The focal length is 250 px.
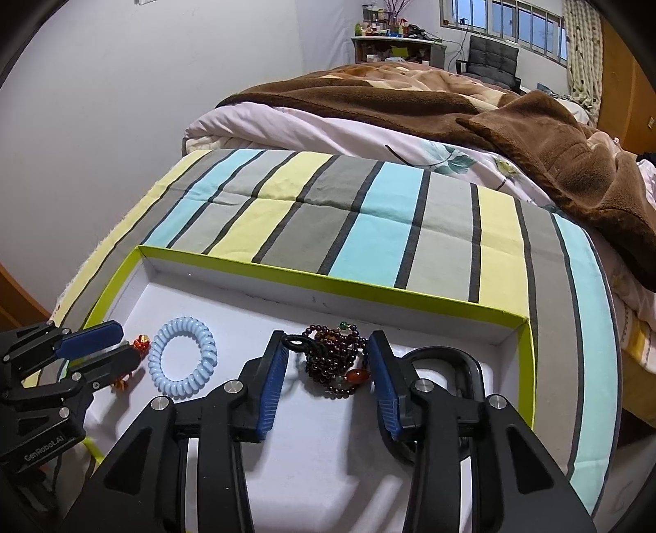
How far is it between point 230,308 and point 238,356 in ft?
0.12

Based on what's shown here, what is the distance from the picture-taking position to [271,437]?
0.359 feet

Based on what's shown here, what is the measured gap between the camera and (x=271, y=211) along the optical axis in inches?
8.49

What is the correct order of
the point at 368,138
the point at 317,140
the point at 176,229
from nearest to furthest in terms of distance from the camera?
the point at 176,229 → the point at 368,138 → the point at 317,140

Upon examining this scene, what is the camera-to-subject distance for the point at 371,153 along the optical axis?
37.1 cm

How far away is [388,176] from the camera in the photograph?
0.751ft

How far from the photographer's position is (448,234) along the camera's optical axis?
180 millimetres

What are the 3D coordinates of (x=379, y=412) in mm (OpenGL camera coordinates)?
(26, -68, -111)

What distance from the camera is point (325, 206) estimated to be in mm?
209

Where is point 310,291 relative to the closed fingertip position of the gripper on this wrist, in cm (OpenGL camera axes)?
(-1.0, 2.8, -0.9)

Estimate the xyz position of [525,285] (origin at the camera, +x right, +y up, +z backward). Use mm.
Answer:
(149, -8, -147)

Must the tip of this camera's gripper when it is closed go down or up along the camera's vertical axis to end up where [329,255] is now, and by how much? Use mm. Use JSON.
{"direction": "up", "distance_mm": 51}

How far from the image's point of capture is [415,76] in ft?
2.35

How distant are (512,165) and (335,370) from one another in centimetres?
42.0

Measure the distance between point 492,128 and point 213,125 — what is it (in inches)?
24.11

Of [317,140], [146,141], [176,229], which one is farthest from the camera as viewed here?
[146,141]

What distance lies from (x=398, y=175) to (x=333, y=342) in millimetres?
186

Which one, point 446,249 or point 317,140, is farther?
point 317,140

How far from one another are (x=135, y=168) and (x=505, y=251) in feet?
4.42

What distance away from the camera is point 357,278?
0.542 feet

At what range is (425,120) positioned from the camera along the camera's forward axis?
447mm

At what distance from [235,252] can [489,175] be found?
362mm

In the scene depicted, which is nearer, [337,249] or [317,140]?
[337,249]

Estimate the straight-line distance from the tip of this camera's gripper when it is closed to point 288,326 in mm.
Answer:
30

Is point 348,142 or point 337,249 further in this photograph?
point 348,142

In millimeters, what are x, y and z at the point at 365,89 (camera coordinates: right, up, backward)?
(93, 443, -476)

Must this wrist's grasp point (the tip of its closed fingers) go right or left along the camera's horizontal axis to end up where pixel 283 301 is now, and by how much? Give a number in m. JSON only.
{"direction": "left", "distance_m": 0.027}
